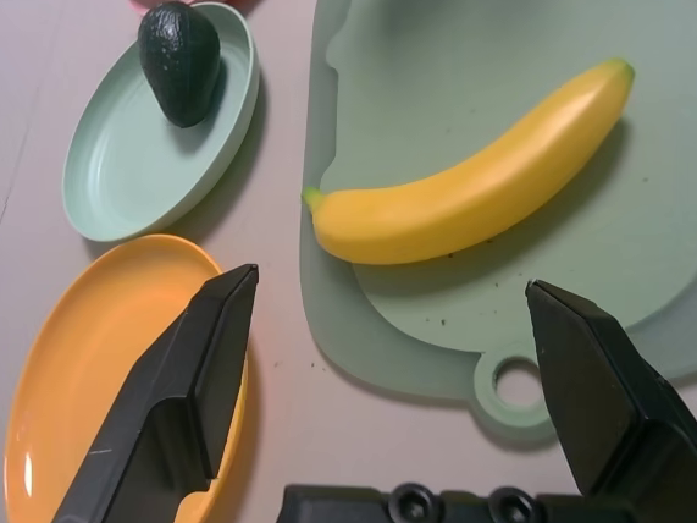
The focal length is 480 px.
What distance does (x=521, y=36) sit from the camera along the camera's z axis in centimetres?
23.6

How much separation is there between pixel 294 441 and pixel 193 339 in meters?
0.147

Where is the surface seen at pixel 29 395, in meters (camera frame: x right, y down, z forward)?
(-0.201, 0.085, 0.302)

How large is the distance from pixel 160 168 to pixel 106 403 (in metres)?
0.167

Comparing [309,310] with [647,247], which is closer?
[647,247]

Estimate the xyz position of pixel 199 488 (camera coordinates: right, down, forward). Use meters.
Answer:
(-0.029, 0.043, 0.092)

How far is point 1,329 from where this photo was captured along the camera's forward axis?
0.400 metres

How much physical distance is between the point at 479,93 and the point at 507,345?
0.418 ft

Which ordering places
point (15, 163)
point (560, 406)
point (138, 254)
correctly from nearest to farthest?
point (560, 406)
point (138, 254)
point (15, 163)

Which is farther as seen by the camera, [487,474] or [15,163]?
[15,163]

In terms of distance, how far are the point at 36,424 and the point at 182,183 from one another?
0.581 feet

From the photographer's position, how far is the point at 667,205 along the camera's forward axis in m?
0.172

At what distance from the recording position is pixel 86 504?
0.204ft

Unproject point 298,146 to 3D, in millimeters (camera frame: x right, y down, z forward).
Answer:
(-30, -70, 291)

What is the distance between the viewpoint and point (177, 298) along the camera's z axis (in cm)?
28.6

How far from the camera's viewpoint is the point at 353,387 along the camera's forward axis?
213mm

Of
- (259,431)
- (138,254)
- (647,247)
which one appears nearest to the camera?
(647,247)

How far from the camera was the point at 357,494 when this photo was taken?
0.060m

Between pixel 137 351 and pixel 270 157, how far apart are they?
142 mm

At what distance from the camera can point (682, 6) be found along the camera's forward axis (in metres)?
0.198

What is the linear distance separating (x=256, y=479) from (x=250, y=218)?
14.4 centimetres

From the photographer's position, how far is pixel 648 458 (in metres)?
0.078

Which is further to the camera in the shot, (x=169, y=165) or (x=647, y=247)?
(x=169, y=165)
